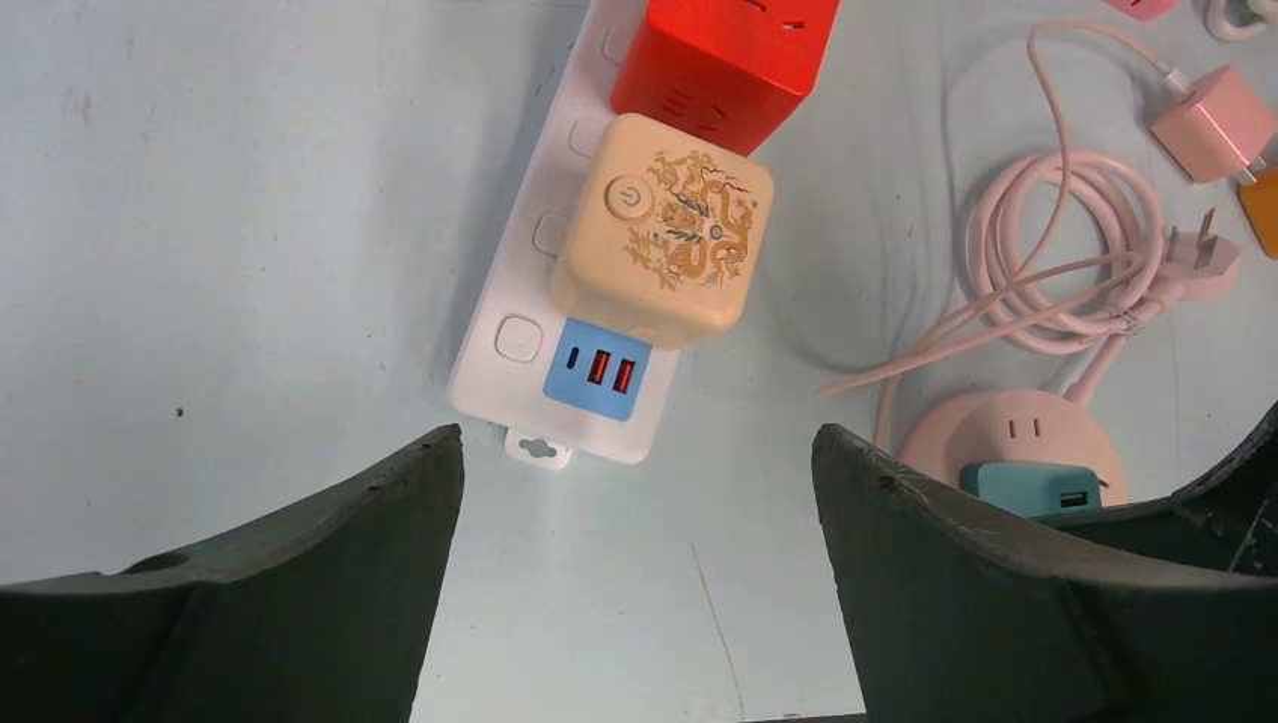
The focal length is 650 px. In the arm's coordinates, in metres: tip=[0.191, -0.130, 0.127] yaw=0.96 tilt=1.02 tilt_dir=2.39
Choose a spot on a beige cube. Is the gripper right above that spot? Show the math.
Beige cube: pixel (654, 270)
Where the gripper would land: (587, 446)
Gap right in the image ~ 0.012 m
Gap up in the image ~ 0.051 m
Image right, in the arm's axes = (cos(yaw), sin(yaw)) = (cos(0.96), sin(0.96)) = (0.574, 0.819)
Image up, in the arm's axes = (-sin(yaw), cos(yaw)) = (-0.819, 0.574)
Move = gap right * image right + gap up * image up = 0.012 * (0.574, 0.819) + 0.051 * (-0.819, 0.574) = (-0.035, 0.039) m
Target = tip + move = (0.191, -0.130) + (-0.035, 0.039) = (0.156, -0.091) m
Length of the move = sqrt((-0.035)**2 + 0.039**2) = 0.052 m
Lined up (within 0.02 m)? 0.052 >= 0.02, so no
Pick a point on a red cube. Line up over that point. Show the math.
Red cube: pixel (721, 67)
Where the gripper would land: (587, 446)
Gap right in the image ~ 0.035 m
Gap up in the image ~ 0.120 m
Image right, in the arm's axes = (cos(yaw), sin(yaw)) = (cos(0.96), sin(0.96)) = (0.574, 0.819)
Image up, in the arm's axes = (-sin(yaw), cos(yaw)) = (-0.819, 0.574)
Move = gap right * image right + gap up * image up = 0.035 * (0.574, 0.819) + 0.120 * (-0.819, 0.574) = (-0.078, 0.098) m
Target = tip + move = (0.191, -0.130) + (-0.078, 0.098) = (0.113, -0.032) m
Length of the move = sqrt((-0.078)**2 + 0.098**2) = 0.125 m
Already lined up (within 0.02 m)? 0.125 >= 0.02, so no
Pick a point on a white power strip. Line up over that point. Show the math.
White power strip: pixel (517, 323)
Where the gripper would land: (587, 446)
Gap right in the image ~ -0.027 m
Gap up in the image ~ 0.045 m
Image right, in the arm's axes = (cos(yaw), sin(yaw)) = (cos(0.96), sin(0.96)) = (0.574, 0.819)
Image up, in the arm's axes = (-sin(yaw), cos(yaw)) = (-0.819, 0.574)
Move = gap right * image right + gap up * image up = -0.027 * (0.574, 0.819) + 0.045 * (-0.819, 0.574) = (-0.052, 0.004) m
Target = tip + move = (0.191, -0.130) + (-0.052, 0.004) = (0.139, -0.126) m
Length of the move = sqrt((-0.052)**2 + 0.004**2) = 0.052 m
Already lined up (within 0.02 m)? 0.052 >= 0.02, so no
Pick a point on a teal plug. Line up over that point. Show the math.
Teal plug: pixel (1031, 488)
Where the gripper would land: (587, 446)
Gap right in the image ~ 0.169 m
Gap up in the image ~ -0.018 m
Image right, in the arm's axes = (cos(yaw), sin(yaw)) = (cos(0.96), sin(0.96)) = (0.574, 0.819)
Image up, in the arm's axes = (-sin(yaw), cos(yaw)) = (-0.819, 0.574)
Move = gap right * image right + gap up * image up = 0.169 * (0.574, 0.819) + (-0.018) * (-0.819, 0.574) = (0.112, 0.128) m
Target = tip + move = (0.191, -0.130) + (0.112, 0.128) = (0.303, -0.002) m
Length of the move = sqrt(0.112**2 + 0.128**2) = 0.170 m
Already lined up (within 0.02 m)? 0.170 >= 0.02, so no
